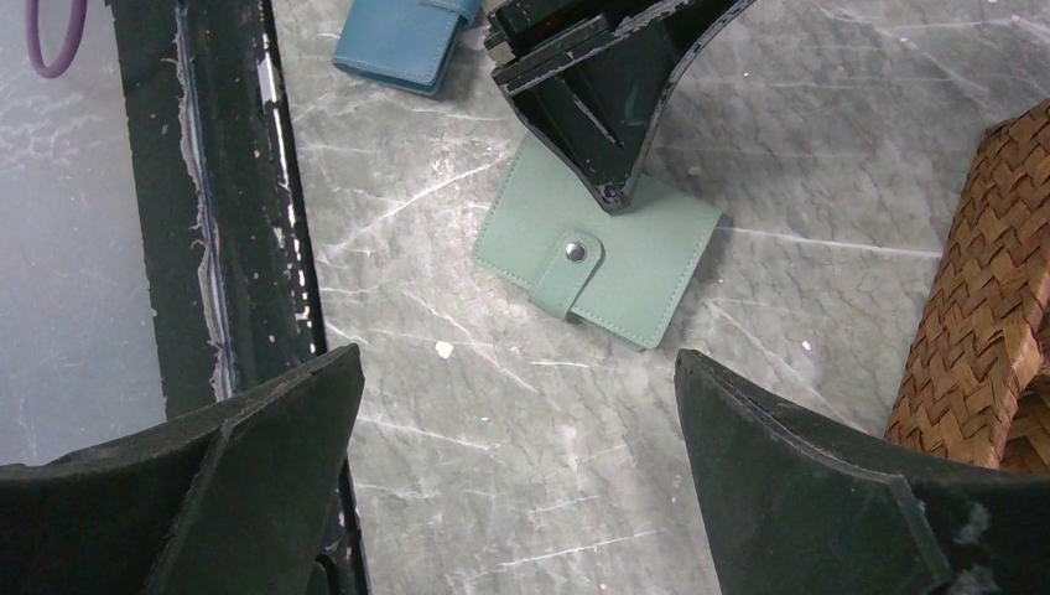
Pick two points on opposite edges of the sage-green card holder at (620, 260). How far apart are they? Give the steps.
Real size ≈ 10.6 cm
Edges: (495, 199), (688, 284)
Size in pixels = √((688 − 495)² + (284 − 199)²) = 211 px
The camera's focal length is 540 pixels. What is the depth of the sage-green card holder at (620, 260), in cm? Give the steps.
Distance = focal length × real size ÷ size in pixels = 540 × 10.6 ÷ 211 = 27.1 cm
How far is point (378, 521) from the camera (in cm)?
30.0
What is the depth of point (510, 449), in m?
0.28
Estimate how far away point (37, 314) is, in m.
0.38
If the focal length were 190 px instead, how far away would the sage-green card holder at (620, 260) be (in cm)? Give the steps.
Distance = focal length × real size ÷ size in pixels = 190 × 10.6 ÷ 211 = 9.5 cm
